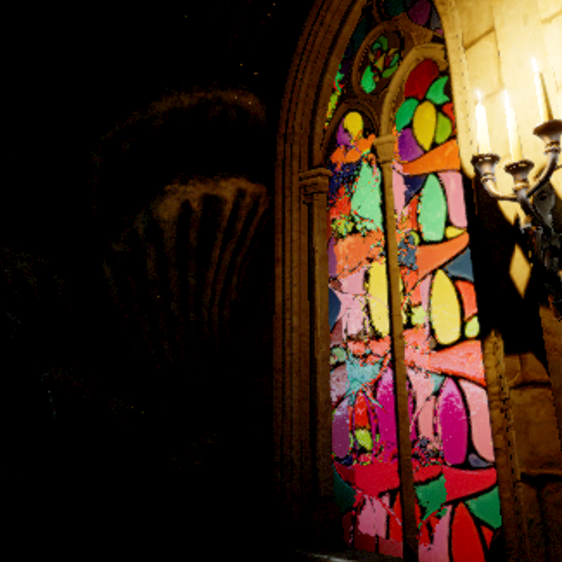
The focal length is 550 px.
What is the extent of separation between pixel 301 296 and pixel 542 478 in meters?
2.41

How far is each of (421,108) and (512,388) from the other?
548 centimetres

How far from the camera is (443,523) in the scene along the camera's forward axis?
4.98 meters

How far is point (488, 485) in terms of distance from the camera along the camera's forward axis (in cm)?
611

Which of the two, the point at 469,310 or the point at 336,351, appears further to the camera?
the point at 469,310

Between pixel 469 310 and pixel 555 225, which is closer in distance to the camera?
pixel 555 225

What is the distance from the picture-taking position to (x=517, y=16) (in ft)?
7.99

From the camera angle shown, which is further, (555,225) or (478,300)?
(478,300)

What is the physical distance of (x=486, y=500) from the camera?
5.35 meters

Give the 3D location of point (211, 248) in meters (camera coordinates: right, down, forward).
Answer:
(-0.51, -0.27, 4.45)

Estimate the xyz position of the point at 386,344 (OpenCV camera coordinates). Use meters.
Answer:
(4.90, 2.91, 25.40)

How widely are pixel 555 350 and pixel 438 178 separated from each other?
5.49 m

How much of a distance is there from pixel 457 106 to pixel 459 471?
4406 millimetres

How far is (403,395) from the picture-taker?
3434 mm

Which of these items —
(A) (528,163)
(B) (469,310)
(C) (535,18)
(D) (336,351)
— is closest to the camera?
(A) (528,163)

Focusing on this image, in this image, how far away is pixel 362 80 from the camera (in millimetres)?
4264

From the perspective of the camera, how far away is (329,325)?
4266 mm

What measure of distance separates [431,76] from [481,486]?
5.04m

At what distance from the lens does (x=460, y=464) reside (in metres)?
6.03

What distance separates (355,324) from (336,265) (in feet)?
2.33

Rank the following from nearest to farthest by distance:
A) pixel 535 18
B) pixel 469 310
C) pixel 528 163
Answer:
pixel 528 163
pixel 535 18
pixel 469 310

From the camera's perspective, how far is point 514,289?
2438mm

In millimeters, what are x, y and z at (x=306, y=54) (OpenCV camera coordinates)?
(220, -1951, 4626)
